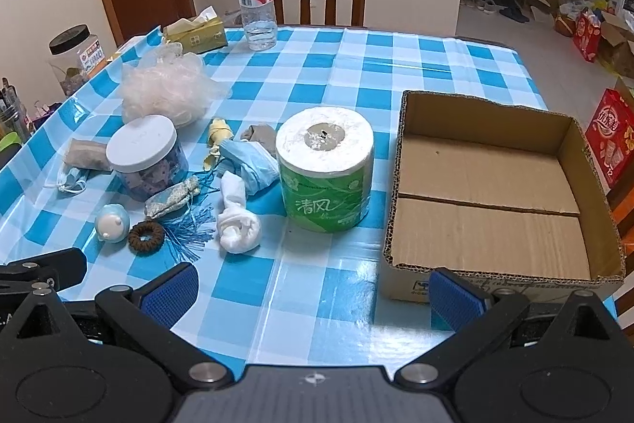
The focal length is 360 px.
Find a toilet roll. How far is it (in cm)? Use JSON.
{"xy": [325, 175], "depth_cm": 32.0}
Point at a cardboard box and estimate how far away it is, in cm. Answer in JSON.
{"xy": [587, 163], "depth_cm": 34.4}
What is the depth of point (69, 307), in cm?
8.2
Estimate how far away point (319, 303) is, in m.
0.334
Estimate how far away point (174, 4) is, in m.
2.035
